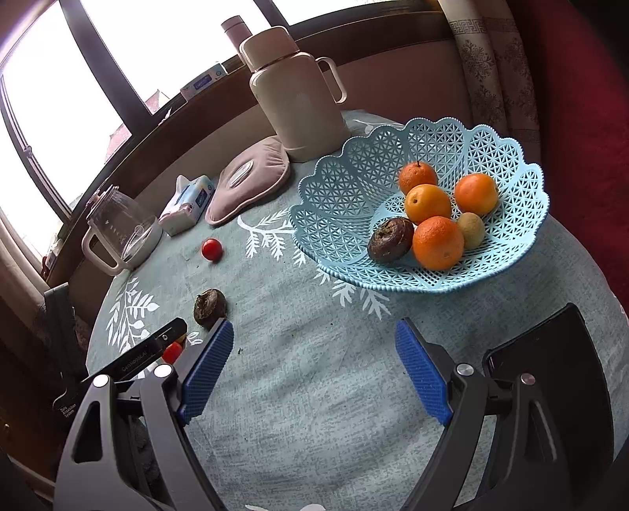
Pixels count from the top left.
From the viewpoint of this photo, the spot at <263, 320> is 21.4 cm away.
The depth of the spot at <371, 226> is 23.0 cm.
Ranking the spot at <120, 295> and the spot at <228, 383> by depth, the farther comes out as the spot at <120, 295>.
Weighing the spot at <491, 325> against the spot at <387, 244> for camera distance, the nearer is the spot at <491, 325>.
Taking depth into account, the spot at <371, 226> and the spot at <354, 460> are 19.9 cm apart.
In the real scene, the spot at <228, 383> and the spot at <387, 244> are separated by 17.7 cm, point to point.
